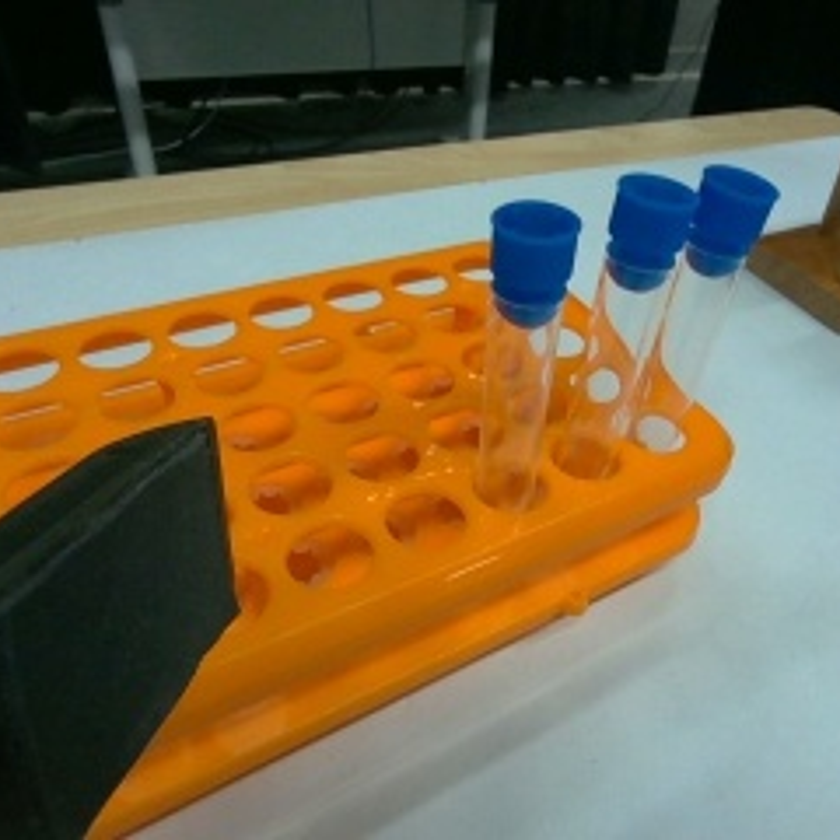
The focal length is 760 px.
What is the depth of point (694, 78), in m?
2.743
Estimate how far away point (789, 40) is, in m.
1.283
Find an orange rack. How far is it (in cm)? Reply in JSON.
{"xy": [397, 579], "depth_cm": 15.5}
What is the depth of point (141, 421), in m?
0.182
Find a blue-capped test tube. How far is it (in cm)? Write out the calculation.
Location: (537, 229)
Endpoints: (486, 352), (555, 357)
Size in the image = sqrt((555 - 486)^2 + (357 - 352)^2) = 69 px
Actual size ≈ 1.4 cm
Depth = focal length * actual size / size in the image = 760 * 1.4 / 69 = 15.4 cm
